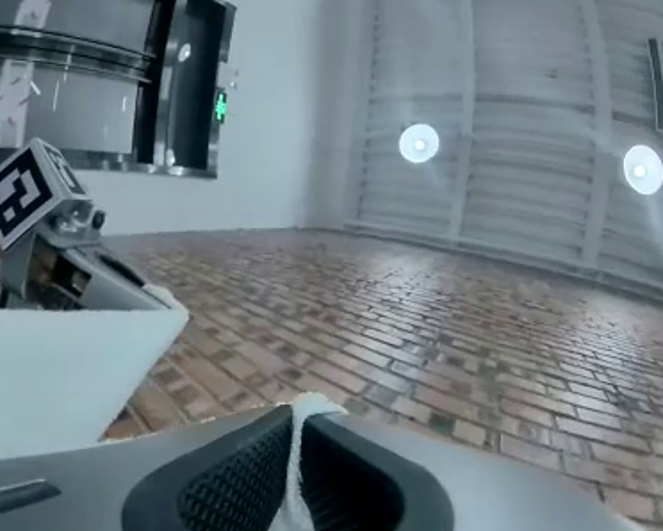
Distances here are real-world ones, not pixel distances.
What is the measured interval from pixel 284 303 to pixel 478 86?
4349mm

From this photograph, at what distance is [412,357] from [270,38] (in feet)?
12.082

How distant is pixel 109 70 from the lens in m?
1.494

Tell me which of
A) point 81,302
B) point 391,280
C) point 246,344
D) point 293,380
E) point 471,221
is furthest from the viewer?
point 471,221

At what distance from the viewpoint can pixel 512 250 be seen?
10.772 feet

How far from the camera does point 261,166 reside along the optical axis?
3003mm

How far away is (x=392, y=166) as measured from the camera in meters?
4.069

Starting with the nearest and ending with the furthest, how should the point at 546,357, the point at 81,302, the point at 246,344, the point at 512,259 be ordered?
the point at 81,302
the point at 246,344
the point at 546,357
the point at 512,259

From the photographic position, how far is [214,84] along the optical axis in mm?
2176

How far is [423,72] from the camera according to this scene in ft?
11.925

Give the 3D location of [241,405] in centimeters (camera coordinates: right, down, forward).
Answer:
(-14.4, 23.1, 39.4)

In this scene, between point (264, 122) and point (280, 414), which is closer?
point (280, 414)

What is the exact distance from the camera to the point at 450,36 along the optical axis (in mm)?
3324

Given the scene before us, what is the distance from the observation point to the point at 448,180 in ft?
12.164

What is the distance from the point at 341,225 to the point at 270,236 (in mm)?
2004

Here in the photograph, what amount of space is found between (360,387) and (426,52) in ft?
16.190

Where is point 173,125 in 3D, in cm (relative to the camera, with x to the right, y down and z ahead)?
(-141.9, -130.5, 206.0)

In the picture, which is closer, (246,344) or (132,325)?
(132,325)

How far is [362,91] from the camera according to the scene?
4.023m

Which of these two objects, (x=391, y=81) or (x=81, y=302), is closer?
(x=81, y=302)

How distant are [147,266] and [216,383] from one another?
0.918 metres

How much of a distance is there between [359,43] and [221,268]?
463.6 cm

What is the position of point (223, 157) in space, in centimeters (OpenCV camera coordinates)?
(-110.6, -113.8, 255.7)
